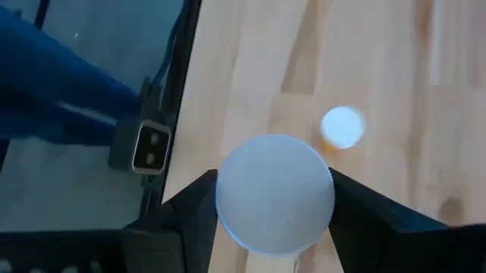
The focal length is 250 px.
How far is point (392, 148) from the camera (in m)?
0.20
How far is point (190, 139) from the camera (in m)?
0.24
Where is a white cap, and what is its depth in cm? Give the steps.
Pixel: (343, 125)
Edge pixels: (321, 127), (364, 127)
Size in pixels = 364 - 321 = 43 px
True size ≈ 2.8 cm
Depth = focal length · true size / size in pixels = 250 · 2.8 / 43 = 16.3 cm
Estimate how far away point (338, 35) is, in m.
0.23
